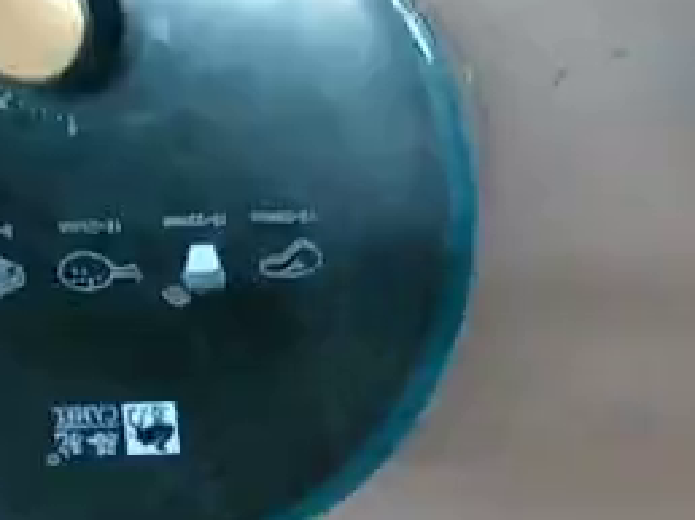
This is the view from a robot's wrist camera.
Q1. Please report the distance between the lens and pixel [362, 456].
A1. Roughly 300 millimetres.

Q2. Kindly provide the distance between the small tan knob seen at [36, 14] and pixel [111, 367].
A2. Roughly 96 millimetres.

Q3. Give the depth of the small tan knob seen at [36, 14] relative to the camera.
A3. Roughly 269 millimetres.

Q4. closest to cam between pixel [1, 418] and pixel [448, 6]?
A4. Pixel [1, 418].

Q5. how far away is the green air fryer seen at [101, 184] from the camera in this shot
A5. Roughly 294 millimetres.

